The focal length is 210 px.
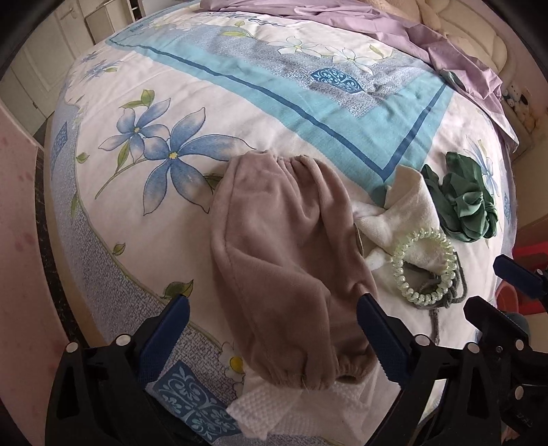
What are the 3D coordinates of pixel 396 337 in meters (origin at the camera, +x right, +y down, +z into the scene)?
(0.052, 0.047, 0.068)

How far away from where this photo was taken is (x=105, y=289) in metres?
0.159

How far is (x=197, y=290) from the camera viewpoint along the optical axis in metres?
0.152

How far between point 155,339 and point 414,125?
35.7cm

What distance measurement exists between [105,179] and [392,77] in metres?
0.501

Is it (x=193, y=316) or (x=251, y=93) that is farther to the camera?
(x=251, y=93)

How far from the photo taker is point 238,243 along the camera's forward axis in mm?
117

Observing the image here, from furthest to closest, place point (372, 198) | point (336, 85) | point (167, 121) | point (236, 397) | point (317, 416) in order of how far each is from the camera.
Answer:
point (336, 85), point (167, 121), point (372, 198), point (236, 397), point (317, 416)

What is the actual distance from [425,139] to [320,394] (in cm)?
32.1

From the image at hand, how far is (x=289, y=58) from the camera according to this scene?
0.282 m

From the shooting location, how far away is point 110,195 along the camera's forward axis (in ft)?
0.579

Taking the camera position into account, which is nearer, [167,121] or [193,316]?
[193,316]

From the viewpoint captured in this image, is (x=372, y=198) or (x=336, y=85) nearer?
(x=372, y=198)

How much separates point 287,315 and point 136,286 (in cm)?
14.4

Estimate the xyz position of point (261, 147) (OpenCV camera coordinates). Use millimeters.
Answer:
(-12, -73, 196)

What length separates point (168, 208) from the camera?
17.4 centimetres

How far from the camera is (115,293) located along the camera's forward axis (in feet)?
0.508

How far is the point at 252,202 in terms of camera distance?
0.436 feet

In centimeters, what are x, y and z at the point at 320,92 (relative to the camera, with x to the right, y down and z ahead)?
(6.1, -17.4, 23.9)

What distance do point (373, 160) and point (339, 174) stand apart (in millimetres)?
45

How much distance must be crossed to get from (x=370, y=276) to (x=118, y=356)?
0.142 metres

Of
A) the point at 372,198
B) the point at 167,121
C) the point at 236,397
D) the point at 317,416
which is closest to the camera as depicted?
the point at 317,416

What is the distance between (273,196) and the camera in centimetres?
14.0
